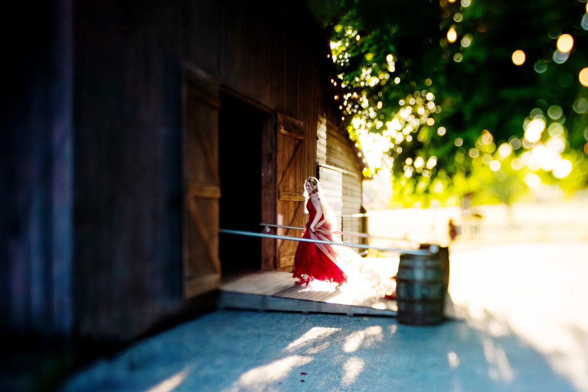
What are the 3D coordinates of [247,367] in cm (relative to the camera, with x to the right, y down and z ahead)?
(-47, 175, 436)

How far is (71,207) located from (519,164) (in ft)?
15.0

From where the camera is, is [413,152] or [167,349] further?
[413,152]

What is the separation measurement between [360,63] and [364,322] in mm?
5861

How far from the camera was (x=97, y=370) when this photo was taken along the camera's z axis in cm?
384

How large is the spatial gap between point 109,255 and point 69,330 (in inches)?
29.5

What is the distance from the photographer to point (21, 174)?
3775 millimetres

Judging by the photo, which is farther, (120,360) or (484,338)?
(484,338)

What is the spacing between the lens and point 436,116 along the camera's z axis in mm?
5211

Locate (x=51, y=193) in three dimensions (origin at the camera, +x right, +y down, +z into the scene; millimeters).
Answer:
(-2108, -21, 3719)

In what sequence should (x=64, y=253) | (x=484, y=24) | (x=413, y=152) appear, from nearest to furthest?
(x=64, y=253), (x=484, y=24), (x=413, y=152)

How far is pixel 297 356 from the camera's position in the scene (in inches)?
189

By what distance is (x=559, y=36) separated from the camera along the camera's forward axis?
420 cm

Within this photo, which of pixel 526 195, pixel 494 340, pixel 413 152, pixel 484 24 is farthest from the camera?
pixel 526 195

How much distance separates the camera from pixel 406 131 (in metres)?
7.38

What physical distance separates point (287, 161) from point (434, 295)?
366cm

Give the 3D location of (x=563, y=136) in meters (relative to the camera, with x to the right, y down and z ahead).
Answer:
(2.62, -0.58, 4.16)

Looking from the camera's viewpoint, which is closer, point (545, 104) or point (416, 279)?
point (545, 104)

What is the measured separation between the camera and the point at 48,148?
3.73 m

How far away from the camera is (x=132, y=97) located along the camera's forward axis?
4.41 meters

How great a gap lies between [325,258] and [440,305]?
2.02m

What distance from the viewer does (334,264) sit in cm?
714

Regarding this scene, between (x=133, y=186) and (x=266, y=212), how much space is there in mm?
3485
